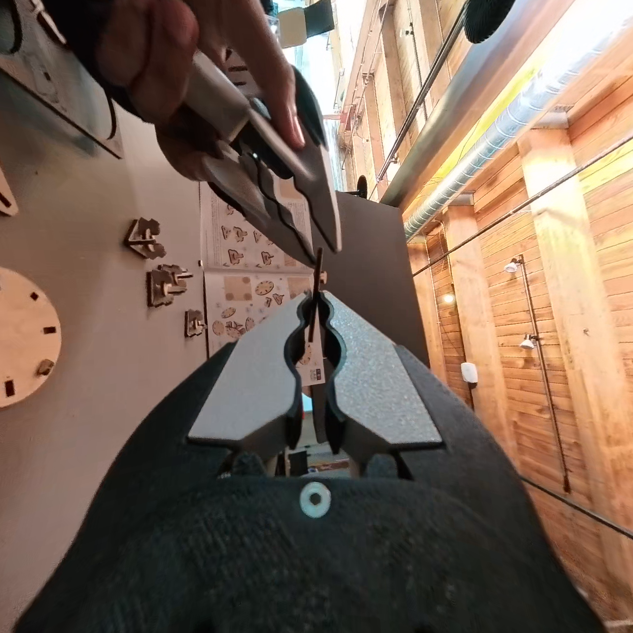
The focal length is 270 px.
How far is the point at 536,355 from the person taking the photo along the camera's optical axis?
2.89 metres

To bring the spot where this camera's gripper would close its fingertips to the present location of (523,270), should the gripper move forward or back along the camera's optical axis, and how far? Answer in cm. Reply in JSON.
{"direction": "forward", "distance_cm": 276.8}

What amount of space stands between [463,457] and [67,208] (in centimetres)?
20.4

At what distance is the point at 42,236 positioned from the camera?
0.406ft

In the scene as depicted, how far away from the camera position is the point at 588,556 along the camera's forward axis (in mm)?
2469

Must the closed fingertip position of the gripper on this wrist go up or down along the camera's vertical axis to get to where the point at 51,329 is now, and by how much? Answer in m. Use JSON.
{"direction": "down", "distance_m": 0.020}

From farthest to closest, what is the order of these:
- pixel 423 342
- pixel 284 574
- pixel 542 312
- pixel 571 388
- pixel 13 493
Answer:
pixel 542 312
pixel 571 388
pixel 423 342
pixel 13 493
pixel 284 574

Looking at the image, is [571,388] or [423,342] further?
[571,388]

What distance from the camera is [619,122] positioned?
203.7 cm

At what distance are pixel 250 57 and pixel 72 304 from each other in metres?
0.15

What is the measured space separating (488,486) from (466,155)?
130.97 inches

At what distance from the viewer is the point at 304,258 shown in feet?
0.52

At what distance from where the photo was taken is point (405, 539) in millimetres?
45

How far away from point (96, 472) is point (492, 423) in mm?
4117

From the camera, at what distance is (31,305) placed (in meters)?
0.11

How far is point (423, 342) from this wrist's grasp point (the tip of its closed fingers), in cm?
48.7

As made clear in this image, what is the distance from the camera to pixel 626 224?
80.48 inches

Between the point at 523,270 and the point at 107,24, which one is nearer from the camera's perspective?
the point at 107,24

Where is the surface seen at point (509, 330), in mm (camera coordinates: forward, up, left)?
(3233, -171, -2346)

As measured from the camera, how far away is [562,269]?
2235 mm

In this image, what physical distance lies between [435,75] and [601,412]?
429.8cm

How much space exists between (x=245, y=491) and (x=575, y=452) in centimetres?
377.6

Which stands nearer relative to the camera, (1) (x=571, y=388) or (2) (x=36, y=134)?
(2) (x=36, y=134)

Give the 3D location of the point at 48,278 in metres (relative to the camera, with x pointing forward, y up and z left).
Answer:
(0.126, 0.018, 0.127)

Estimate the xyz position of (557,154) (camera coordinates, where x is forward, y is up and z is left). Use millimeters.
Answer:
(2371, 1450, -2150)

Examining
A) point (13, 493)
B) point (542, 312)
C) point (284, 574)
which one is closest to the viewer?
point (284, 574)

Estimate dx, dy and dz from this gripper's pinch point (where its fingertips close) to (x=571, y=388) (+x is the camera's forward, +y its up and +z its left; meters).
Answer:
(2.075, -0.621, -2.142)
